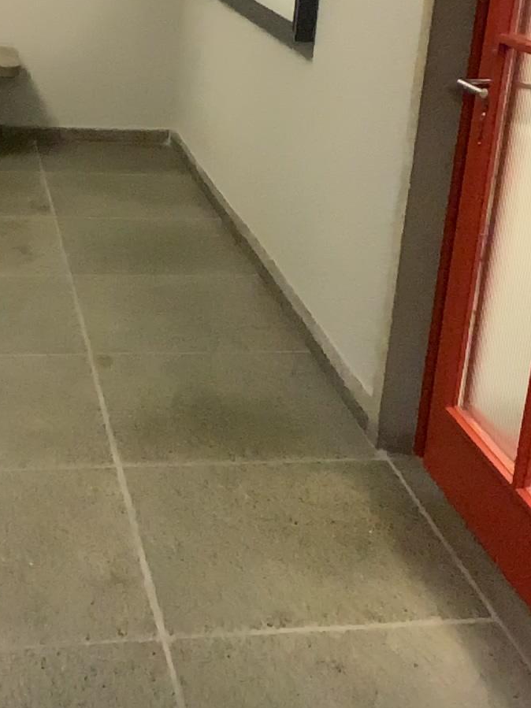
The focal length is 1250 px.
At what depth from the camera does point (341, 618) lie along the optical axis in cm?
257

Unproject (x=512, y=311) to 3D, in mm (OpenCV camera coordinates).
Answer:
(575, -102, 2940)

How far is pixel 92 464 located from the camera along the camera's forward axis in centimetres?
305

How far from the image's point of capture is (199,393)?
3.48 meters

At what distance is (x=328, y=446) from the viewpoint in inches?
129

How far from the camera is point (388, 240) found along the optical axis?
3.18m

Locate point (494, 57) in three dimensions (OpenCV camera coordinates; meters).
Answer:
(0.51, -0.65, 2.71)

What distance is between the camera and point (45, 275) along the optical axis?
13.8ft

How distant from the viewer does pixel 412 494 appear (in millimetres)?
3080

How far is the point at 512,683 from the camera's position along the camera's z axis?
2.43 meters

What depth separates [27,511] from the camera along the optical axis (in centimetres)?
282

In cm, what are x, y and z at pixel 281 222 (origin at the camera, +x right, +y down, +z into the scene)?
(6, -45, 426)
